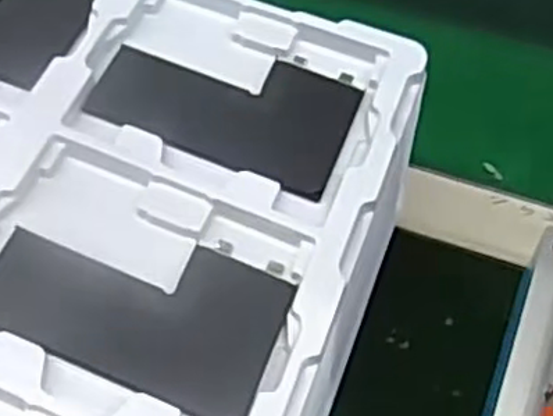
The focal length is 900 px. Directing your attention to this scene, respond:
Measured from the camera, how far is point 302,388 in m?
0.328

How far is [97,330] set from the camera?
1.075ft

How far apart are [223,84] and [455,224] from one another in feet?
0.539

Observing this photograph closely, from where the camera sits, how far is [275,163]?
0.381 meters

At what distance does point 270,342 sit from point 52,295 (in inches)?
3.26

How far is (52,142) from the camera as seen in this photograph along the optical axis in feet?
1.179

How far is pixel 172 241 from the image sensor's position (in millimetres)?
349

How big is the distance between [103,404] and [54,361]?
0.024 meters

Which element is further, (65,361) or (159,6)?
(159,6)

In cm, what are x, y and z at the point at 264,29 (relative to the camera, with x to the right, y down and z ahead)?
(-0.5, -8.1, 40.7)

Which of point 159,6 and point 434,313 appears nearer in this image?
point 159,6

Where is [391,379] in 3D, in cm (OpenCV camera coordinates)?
(5.6, 8.3, 44.3)

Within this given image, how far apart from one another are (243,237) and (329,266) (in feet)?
0.123

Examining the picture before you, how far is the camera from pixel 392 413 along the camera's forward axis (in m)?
0.433

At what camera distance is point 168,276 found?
341mm

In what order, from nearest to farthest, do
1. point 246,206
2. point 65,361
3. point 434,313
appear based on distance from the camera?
point 65,361
point 246,206
point 434,313

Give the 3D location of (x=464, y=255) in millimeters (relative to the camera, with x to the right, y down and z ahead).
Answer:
(99, 25, 479)

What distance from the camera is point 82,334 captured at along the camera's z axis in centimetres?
32.6

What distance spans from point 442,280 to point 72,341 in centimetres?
21.9

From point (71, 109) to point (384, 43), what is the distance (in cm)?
14.1

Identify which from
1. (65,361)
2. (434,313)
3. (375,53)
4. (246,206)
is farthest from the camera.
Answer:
(434,313)

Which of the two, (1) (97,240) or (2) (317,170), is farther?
(2) (317,170)

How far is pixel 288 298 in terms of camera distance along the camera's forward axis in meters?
0.344
